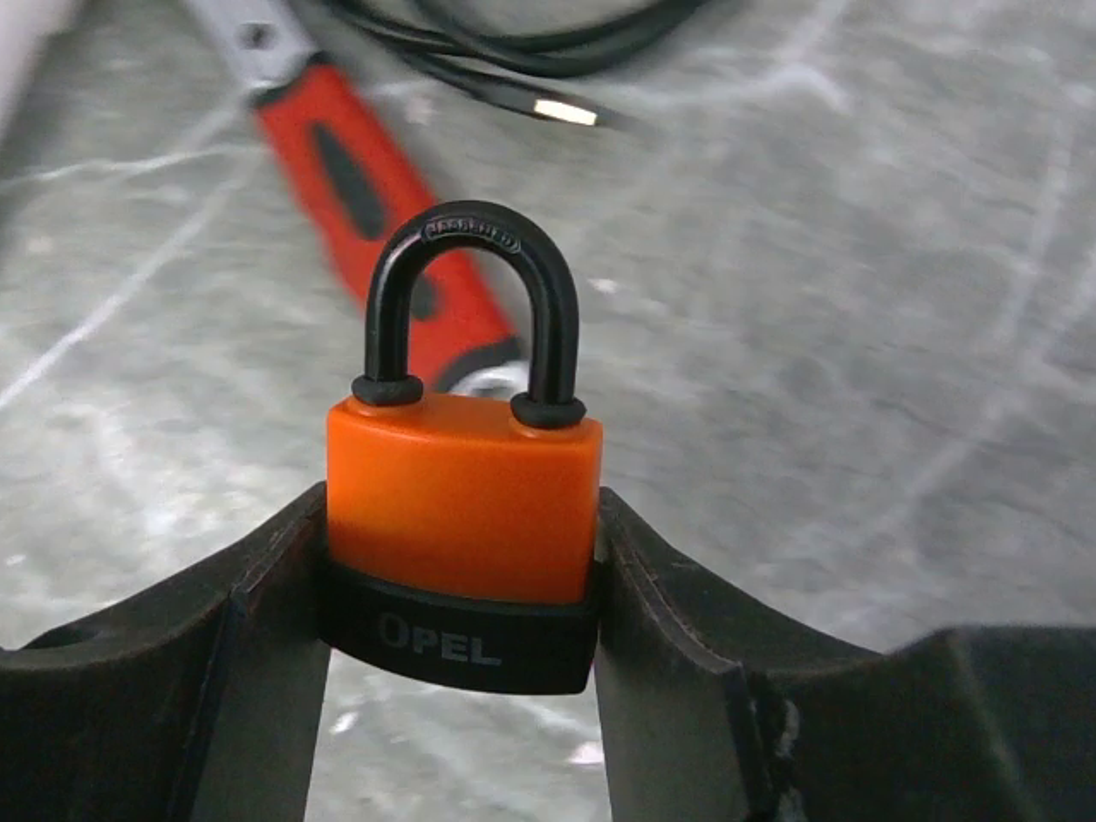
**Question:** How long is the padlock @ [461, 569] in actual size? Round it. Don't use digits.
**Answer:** Eight centimetres.

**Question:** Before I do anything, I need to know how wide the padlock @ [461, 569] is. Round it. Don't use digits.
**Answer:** Four centimetres.

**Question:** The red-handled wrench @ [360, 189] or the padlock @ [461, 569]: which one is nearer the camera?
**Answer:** The padlock.

